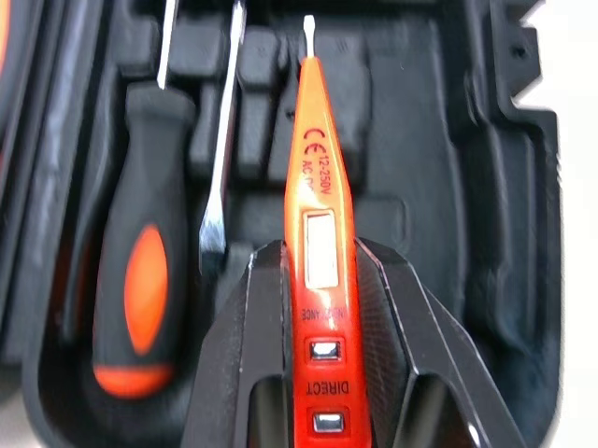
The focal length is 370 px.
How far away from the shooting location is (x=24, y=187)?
104 mm

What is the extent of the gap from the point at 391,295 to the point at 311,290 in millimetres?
22

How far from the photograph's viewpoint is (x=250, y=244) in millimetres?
115

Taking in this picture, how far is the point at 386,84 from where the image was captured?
13.4 cm

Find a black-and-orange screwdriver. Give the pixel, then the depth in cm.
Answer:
(141, 272), 10.2 cm

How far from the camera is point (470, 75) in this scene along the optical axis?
122 mm

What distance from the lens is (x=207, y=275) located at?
11.0cm

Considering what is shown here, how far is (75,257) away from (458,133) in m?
0.128

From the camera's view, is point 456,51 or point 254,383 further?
point 456,51

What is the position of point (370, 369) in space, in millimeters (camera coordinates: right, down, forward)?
(14, 30, 75)

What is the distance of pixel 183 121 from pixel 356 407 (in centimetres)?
9.8

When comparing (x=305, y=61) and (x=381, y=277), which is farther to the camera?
(x=305, y=61)

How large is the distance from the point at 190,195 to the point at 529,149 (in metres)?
0.108

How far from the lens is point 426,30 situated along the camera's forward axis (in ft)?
0.457

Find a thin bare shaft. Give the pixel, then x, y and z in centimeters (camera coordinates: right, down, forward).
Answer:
[219,159], at (-2.6, -2.0, 11.6)

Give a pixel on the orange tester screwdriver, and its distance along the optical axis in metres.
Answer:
(318, 188), 0.095 metres

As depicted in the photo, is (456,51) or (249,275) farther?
(456,51)

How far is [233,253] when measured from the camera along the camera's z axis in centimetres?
11.2

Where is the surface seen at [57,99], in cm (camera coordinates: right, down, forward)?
(-7.4, -3.8, 11.1)

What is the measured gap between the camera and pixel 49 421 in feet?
0.292
